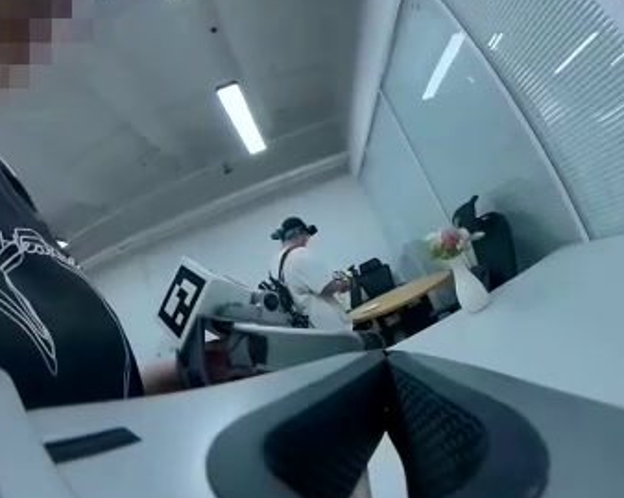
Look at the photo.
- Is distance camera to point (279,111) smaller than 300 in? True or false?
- True.
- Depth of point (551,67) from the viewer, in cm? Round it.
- About 62 cm.
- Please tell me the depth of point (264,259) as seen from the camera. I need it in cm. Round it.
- About 460 cm.
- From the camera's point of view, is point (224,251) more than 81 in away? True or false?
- True.
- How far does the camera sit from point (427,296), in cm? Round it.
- About 228 cm.
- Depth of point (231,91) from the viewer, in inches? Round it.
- About 94 in.
